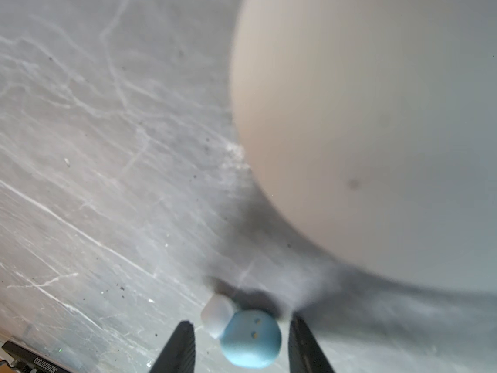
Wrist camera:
The light-blue earbud at (251, 345) lies roughly 0.3 inches from the fingertips.
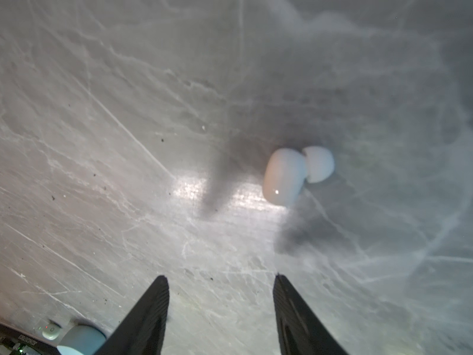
The white earbud at (284, 177) lies roughly 2.3 inches from the fingertips.
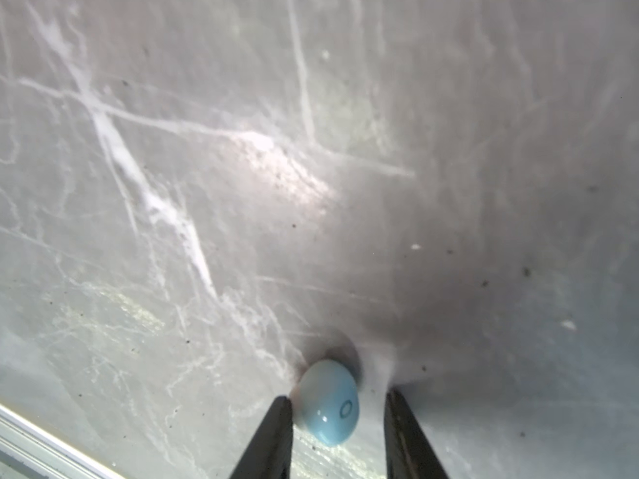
The light blue earbud at (329, 408) lies roughly 0.4 inches from the fingertips.
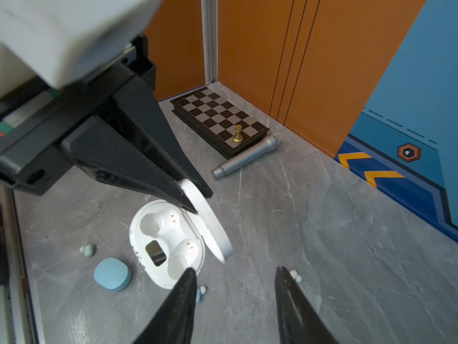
The open white case at (161, 230) lies roughly 2.6 inches from the fingertips.
